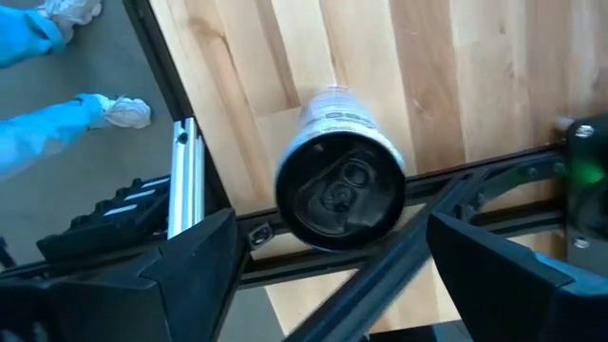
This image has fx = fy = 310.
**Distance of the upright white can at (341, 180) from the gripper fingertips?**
I estimate 0.8 in.

